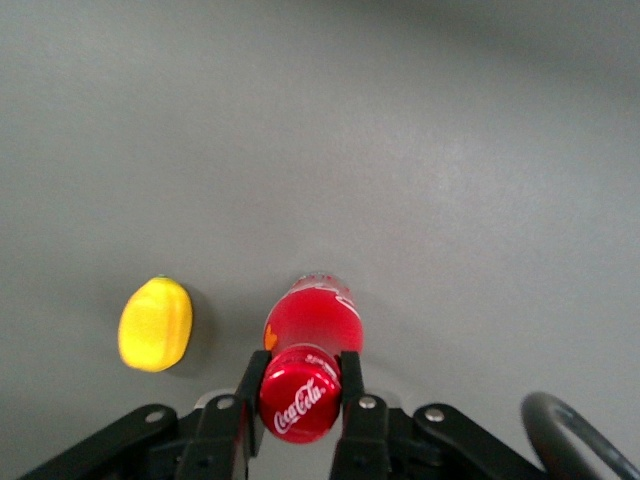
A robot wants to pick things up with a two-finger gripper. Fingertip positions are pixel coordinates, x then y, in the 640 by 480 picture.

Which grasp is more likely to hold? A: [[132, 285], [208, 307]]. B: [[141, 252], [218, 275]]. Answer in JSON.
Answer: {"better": "A", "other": "misses"}

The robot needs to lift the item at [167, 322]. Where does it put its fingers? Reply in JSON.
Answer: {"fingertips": [[121, 305], [209, 330]]}

